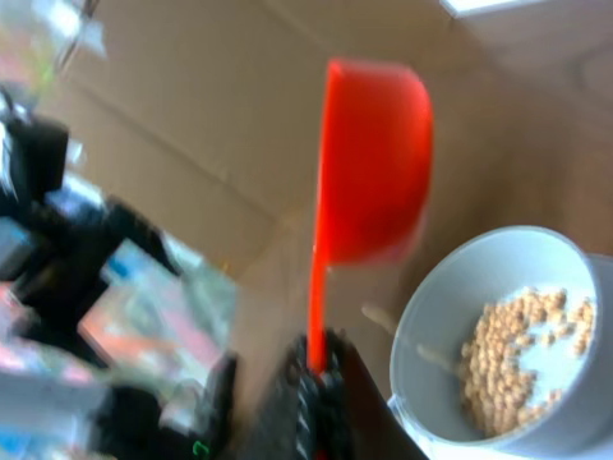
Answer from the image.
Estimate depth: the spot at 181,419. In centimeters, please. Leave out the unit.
64.4
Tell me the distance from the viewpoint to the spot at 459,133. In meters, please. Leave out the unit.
0.529
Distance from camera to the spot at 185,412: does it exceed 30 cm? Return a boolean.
True
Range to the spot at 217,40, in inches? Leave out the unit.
34.3
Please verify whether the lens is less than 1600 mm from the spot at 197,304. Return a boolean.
True
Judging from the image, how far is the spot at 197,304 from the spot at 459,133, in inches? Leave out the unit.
33.6
